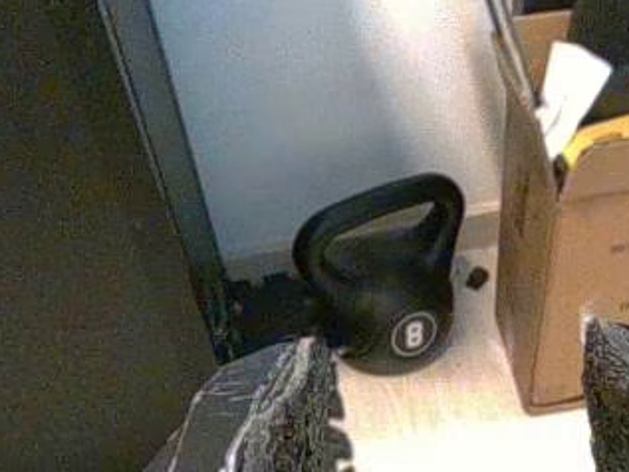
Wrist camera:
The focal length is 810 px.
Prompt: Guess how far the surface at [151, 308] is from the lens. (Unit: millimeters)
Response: 623 millimeters

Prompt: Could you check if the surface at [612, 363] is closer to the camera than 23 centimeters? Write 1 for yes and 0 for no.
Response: 1

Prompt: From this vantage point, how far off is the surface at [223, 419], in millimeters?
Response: 81 millimeters

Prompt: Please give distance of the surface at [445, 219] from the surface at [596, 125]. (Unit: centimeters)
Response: 23.6 centimeters

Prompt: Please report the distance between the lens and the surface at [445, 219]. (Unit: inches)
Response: 37.2 inches

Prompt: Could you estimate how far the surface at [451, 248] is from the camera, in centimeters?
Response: 96.7 centimeters

